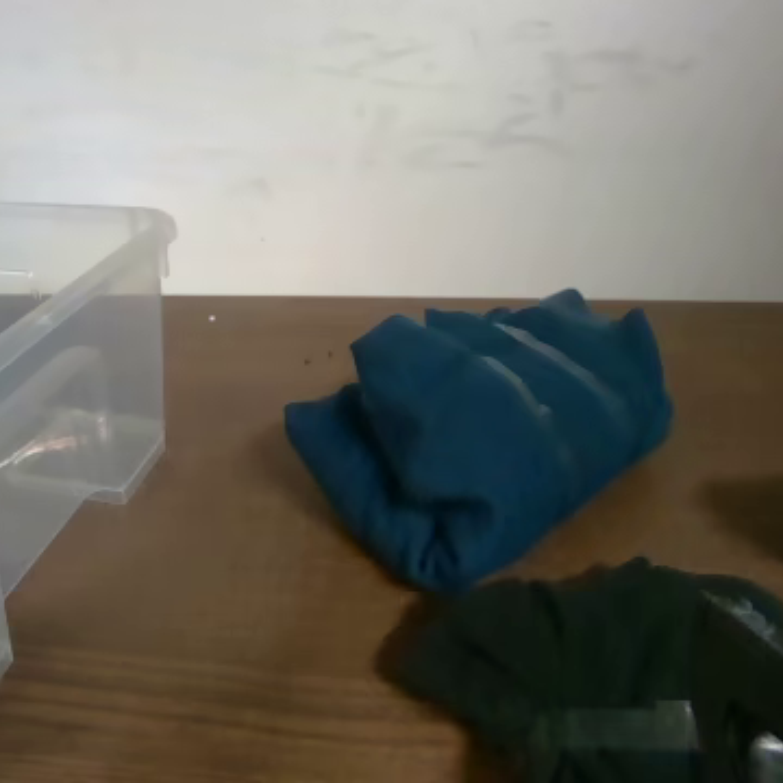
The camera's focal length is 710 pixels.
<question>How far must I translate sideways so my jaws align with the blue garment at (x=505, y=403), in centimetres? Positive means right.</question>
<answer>9.2</answer>
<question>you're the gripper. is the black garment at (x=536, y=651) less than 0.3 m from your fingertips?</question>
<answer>Yes</answer>
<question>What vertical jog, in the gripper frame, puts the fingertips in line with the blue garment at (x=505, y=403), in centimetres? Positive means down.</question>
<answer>6.1</answer>
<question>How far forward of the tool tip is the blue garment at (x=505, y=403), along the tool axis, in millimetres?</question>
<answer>204</answer>
